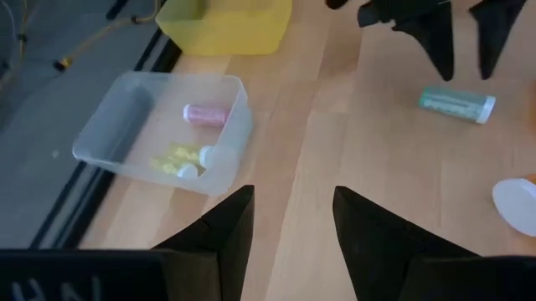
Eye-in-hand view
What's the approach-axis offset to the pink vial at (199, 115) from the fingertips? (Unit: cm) About 24.9 cm along the axis.
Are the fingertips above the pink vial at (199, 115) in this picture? No.
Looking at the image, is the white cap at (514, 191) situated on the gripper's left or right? From what I can see, right.
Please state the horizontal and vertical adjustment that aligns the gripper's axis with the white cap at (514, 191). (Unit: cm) Go 18.0 cm to the right and 4.4 cm down.
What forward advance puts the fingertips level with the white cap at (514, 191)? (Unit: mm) It's 91 mm.
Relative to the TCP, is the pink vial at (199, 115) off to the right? no
